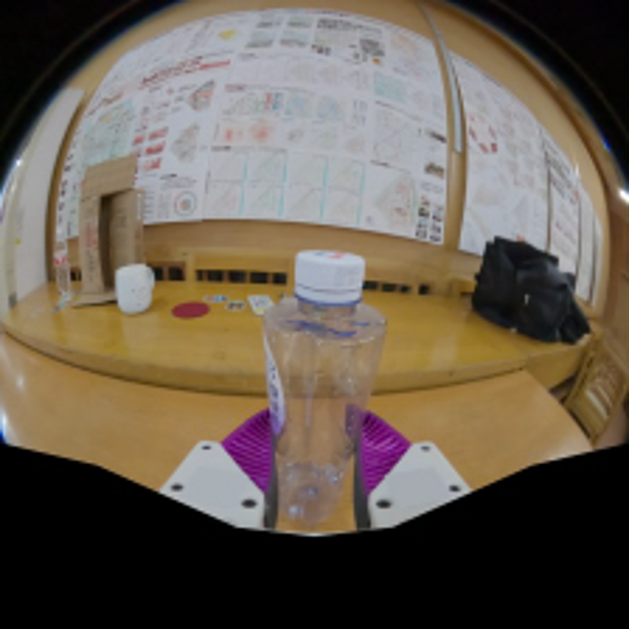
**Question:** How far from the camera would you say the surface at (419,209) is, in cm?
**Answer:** 74.9

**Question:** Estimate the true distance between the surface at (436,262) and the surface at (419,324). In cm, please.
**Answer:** 41.1

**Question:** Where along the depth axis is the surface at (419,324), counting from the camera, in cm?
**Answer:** 57.0

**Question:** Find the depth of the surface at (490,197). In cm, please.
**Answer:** 75.8

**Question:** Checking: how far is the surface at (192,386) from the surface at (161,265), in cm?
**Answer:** 59.1

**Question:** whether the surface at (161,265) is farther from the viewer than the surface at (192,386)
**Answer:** yes

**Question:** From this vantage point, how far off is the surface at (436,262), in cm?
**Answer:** 84.7

